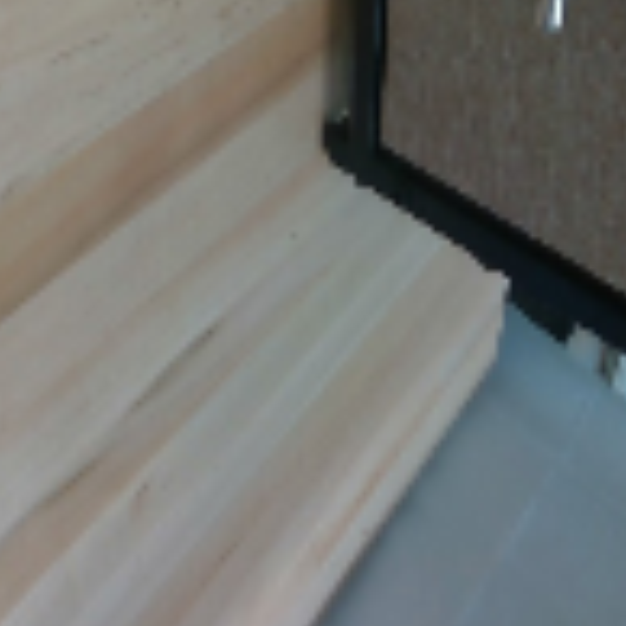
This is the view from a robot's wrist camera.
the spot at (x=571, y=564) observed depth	71.0 cm
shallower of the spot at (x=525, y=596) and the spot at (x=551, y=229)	the spot at (x=551, y=229)
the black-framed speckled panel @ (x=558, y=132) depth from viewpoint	35.4 cm
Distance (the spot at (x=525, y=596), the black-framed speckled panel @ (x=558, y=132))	42.0 cm
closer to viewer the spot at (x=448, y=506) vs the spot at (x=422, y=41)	the spot at (x=422, y=41)
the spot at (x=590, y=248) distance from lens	36.2 cm
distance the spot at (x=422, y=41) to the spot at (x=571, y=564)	45.5 cm
